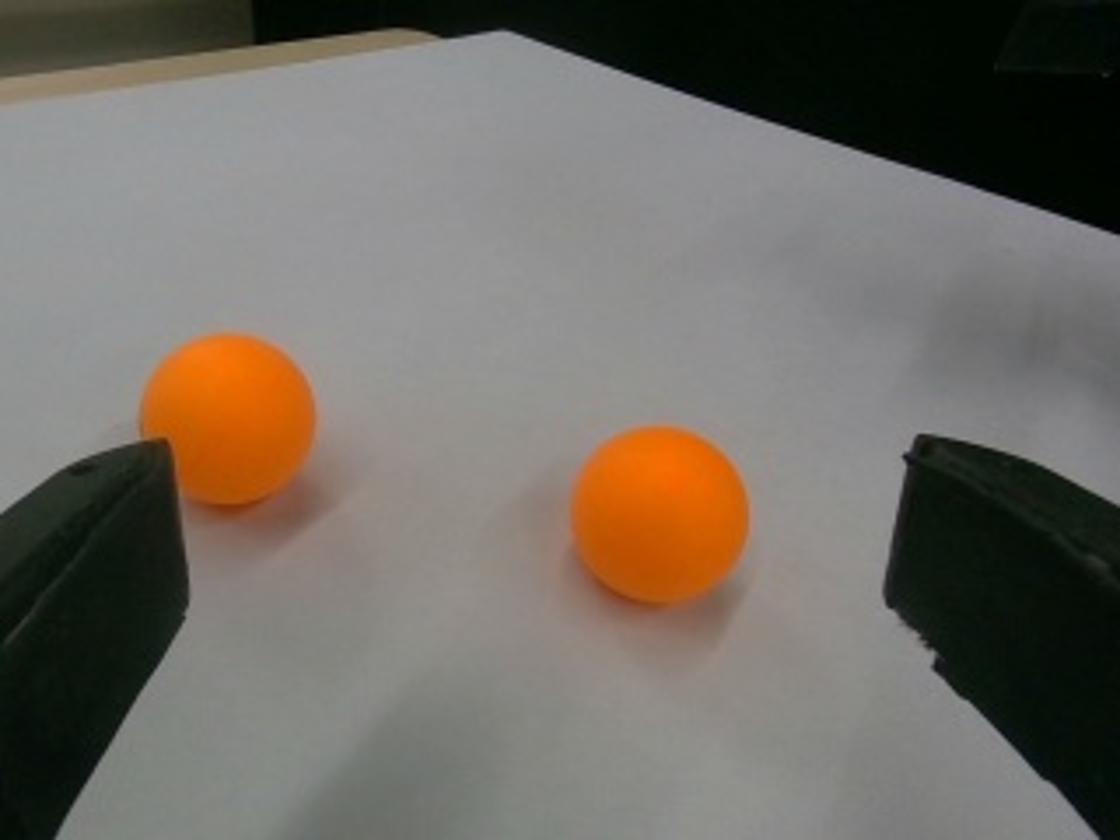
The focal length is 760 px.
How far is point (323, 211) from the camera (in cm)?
31.6
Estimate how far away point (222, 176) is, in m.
0.326
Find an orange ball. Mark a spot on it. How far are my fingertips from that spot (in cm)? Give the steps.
Where the fingertips would meet: pixel (523, 470), depth ≈ 11.4 cm
Orange ball: pixel (229, 393), depth ≈ 16.6 cm
Forward = object depth - fingertip depth = 16.6 - 11.4 = 5.2 cm
Right of the fingertips ≈ -6.0 cm
Down from the fingertips ≈ -1.3 cm
Straight-line distance = √(forward² + right² + down²) = √(5.2² + (-6.0)² + (-1.3)²) = 8.0 cm
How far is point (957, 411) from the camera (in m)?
0.264
